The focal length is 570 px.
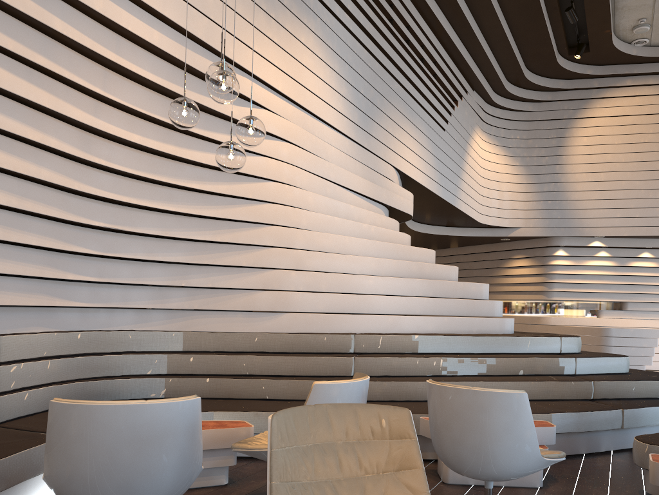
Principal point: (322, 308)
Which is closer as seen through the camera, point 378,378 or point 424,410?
point 424,410

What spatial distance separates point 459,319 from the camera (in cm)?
553

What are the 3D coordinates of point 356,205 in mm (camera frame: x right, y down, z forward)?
(349, -1084, 5943)

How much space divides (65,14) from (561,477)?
13.7ft

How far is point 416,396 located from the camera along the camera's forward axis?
183 inches

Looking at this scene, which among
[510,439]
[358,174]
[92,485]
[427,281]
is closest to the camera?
[92,485]

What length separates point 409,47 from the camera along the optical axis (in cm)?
738

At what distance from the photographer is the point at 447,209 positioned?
32.1 feet

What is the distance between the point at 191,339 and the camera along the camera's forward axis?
4.58 metres

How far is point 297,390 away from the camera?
453cm

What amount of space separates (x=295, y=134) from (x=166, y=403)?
11.0 ft

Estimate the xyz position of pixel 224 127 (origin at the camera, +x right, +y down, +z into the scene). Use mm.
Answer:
(-737, -1365, 4270)

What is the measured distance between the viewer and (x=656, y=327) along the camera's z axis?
39.8 ft

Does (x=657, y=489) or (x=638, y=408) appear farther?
(x=638, y=408)

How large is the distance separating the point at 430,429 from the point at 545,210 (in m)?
9.66

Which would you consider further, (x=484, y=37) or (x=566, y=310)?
(x=566, y=310)

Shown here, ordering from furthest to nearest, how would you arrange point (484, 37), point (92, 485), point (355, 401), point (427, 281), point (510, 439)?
point (484, 37), point (427, 281), point (355, 401), point (510, 439), point (92, 485)

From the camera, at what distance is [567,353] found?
5658mm

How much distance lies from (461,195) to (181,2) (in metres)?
7.01

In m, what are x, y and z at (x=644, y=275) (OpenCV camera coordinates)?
(6.65, -0.69, 11.73)

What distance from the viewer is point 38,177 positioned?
10.5 feet

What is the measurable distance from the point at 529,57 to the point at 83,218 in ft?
30.7

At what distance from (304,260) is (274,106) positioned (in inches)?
50.4
